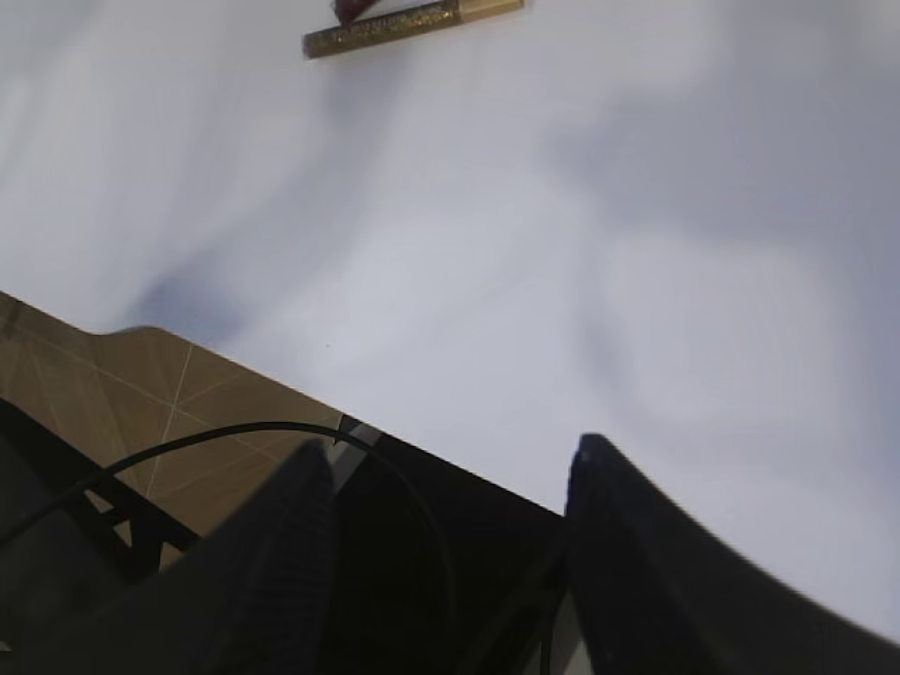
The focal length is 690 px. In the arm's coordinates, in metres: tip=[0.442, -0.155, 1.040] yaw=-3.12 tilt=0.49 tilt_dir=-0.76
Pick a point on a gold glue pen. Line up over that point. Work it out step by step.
Gold glue pen: at (355, 38)
Where the gripper would land: (607, 317)
Error right in the image ~ -0.141 m
Error up in the image ~ 0.152 m
Image right, in the arm's axes = (cos(yaw), sin(yaw)) = (cos(-3.12), sin(-3.12)) = (-1.000, -0.022)
Image up, in the arm's axes = (-sin(yaw), cos(yaw)) = (0.022, -1.000)
Move = error right * image right + error up * image up = -0.141 * (-1.000, -0.022) + 0.152 * (0.022, -1.000) = (0.144, -0.149) m
Target = tip + move = (0.442, -0.155) + (0.144, -0.149) = (0.586, -0.304) m
Distance to move = sqrt(0.144**2 + (-0.149)**2) = 0.207 m
Lined up before the move (within 0.02 m)? 0.207 >= 0.02, so no
